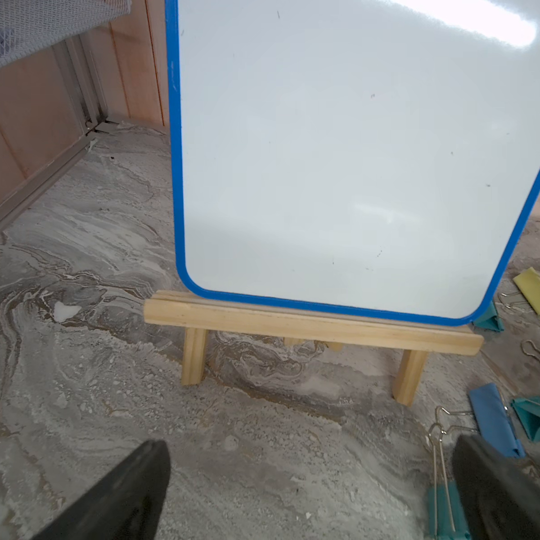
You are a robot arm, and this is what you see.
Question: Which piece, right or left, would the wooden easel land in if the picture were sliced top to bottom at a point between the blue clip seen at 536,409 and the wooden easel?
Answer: left

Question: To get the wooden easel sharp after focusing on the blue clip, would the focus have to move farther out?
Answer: no

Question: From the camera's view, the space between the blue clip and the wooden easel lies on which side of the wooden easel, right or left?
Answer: right

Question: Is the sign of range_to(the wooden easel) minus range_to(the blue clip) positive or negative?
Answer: negative

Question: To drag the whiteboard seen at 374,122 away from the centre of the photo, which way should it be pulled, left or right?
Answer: right

